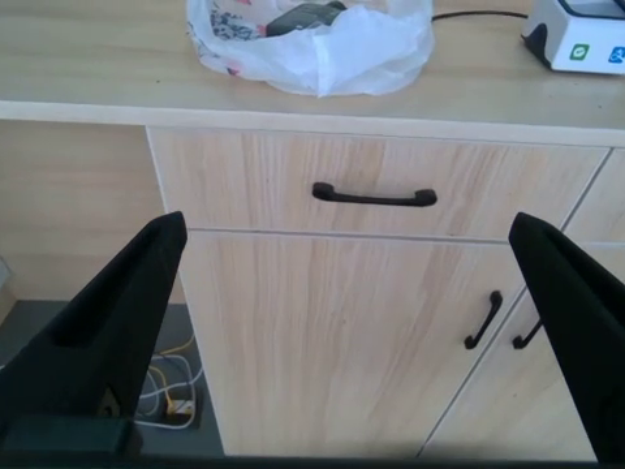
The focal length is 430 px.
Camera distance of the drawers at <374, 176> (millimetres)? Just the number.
446
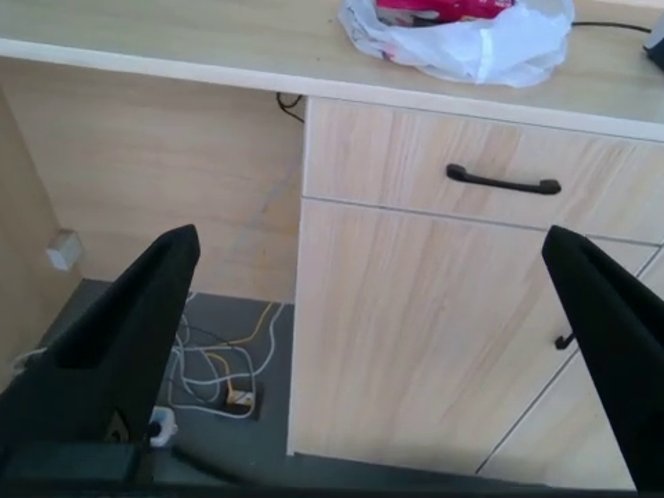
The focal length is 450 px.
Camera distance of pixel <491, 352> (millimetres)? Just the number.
736
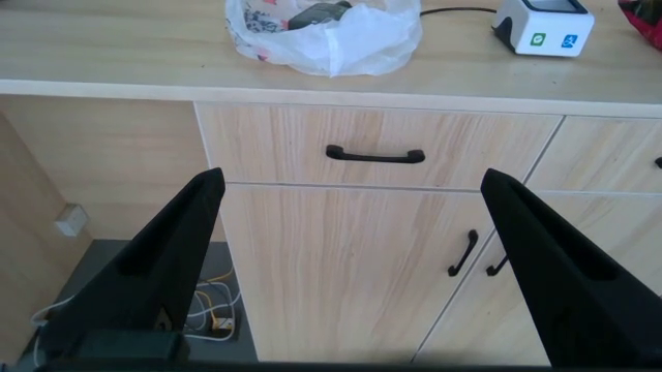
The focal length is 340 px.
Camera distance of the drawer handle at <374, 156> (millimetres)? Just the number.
447
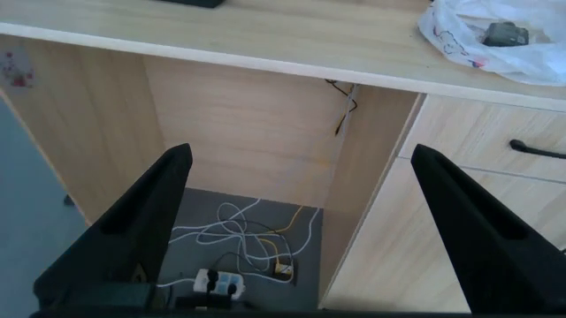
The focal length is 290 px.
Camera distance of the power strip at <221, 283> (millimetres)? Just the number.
1113
